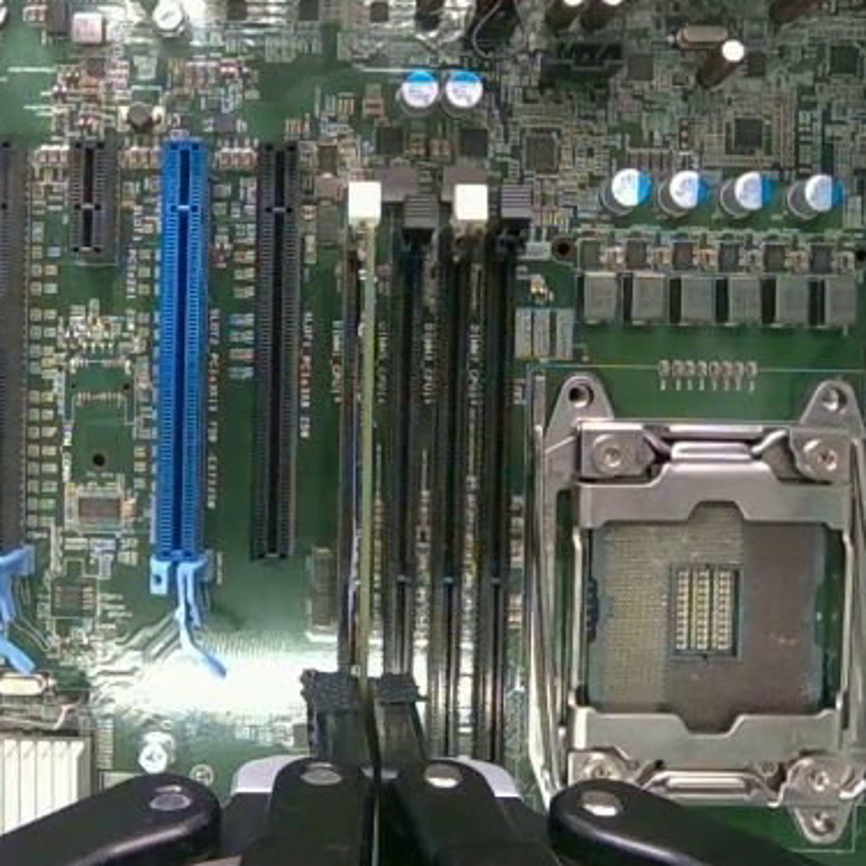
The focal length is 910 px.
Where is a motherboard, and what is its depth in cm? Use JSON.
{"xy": [296, 329], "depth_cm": 20.3}
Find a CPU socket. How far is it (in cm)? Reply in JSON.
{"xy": [705, 560], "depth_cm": 20.0}
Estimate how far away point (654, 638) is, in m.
0.200
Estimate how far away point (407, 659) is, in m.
0.202
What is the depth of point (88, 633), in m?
0.206
